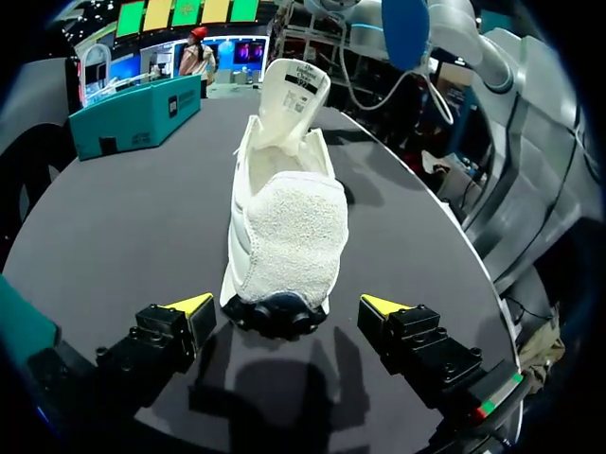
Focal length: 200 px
Q: How far away from the viewer does pixel (173, 311) sit? Use a full sentence.
A: Relative to the camera, pixel (173, 311) sits at a depth of 6.6 cm.
Q: At what distance from the camera does pixel (365, 195) appear? Use a full sentence.
A: The estimated depth of pixel (365, 195) from the camera is 31.6 cm.
Q: Checking: how far is pixel (227, 373) from pixel (438, 175)? Use a full sentence.
A: The Euclidean distance from pixel (227, 373) to pixel (438, 175) measures 218.8 cm.
Q: Can you tell if pixel (386, 374) is more than 9.1 cm away from the camera? Yes or no?
A: Yes.
Q: Can you tell how far pixel (227, 373) is from the camera? Use a full sentence.
A: The camera is separated from pixel (227, 373) by 11.4 cm.
